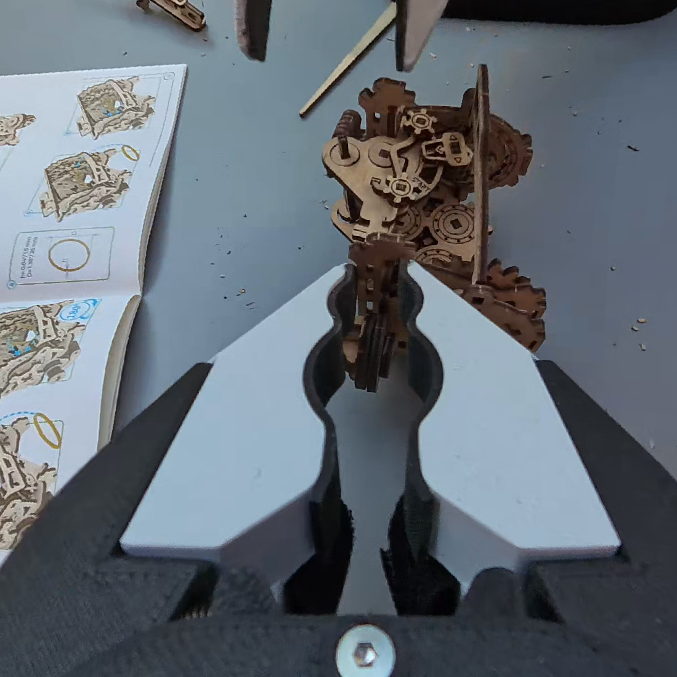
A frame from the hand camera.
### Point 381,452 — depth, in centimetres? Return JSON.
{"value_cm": 18.6}

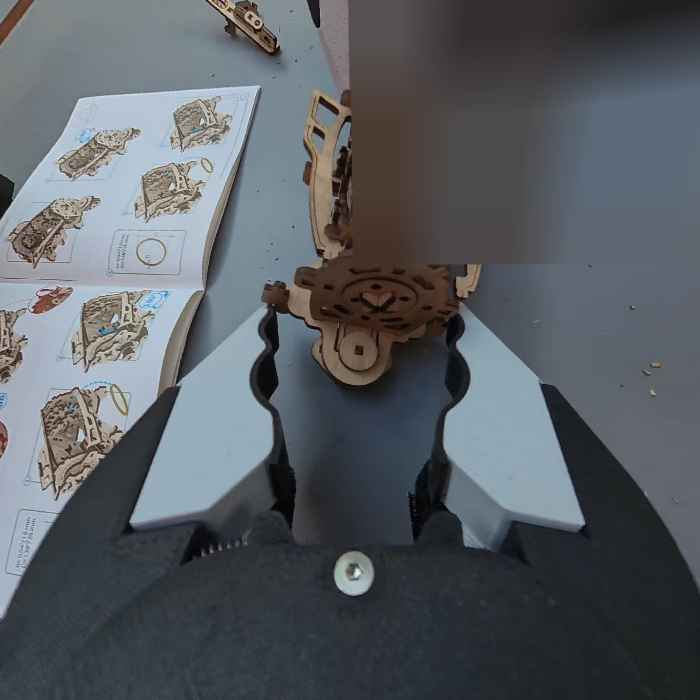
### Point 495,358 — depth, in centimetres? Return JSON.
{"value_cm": 9.8}

